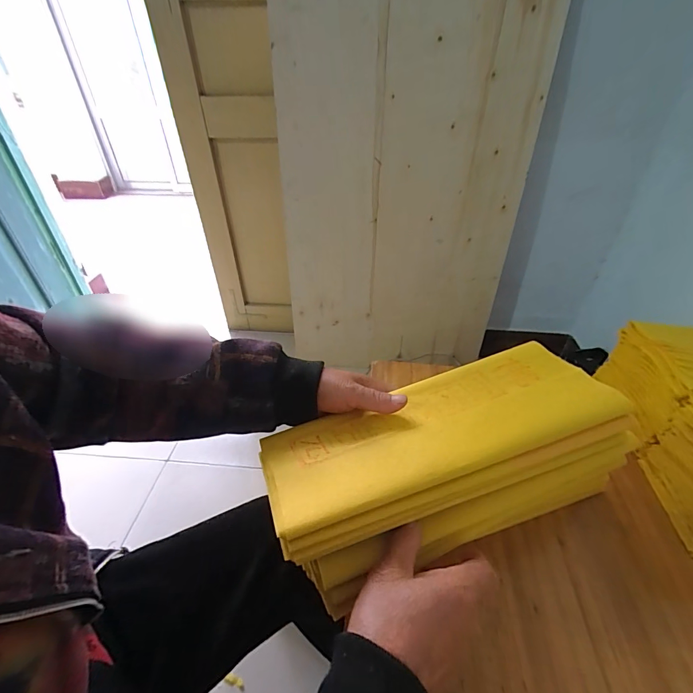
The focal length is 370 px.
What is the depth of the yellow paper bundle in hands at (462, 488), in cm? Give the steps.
Opposite edges: (284, 557), (620, 392)
True span ≈ 34.2 cm
Apparent span = sqrt((620 - 284)^2 + (557 - 392)^2) = 374 px
Distance from the camera = focal length * true span / apparent span = 370 * 34.2 / 374 = 33.8 cm
